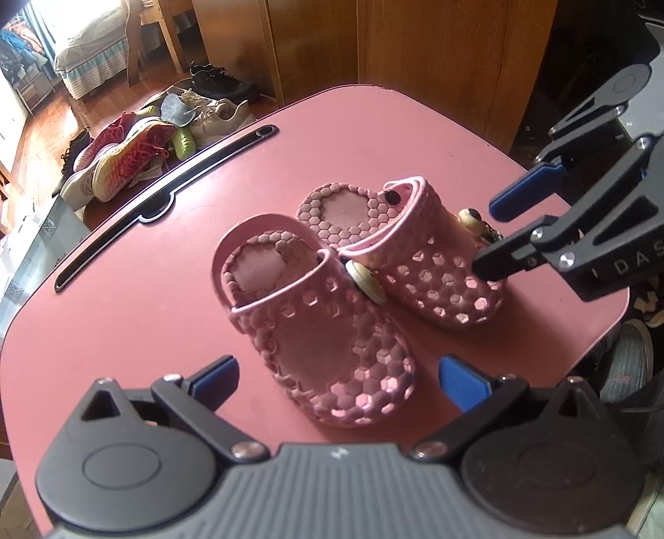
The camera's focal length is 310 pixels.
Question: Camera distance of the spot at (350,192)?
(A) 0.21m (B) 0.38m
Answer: (A)

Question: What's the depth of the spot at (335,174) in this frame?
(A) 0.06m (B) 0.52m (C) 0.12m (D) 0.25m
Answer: (D)

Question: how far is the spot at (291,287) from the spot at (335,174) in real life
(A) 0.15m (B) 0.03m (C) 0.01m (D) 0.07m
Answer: (A)

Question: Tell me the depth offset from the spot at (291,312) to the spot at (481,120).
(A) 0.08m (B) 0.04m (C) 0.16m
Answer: (C)

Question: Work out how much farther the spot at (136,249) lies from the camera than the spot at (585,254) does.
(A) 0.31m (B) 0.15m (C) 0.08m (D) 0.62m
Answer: (B)

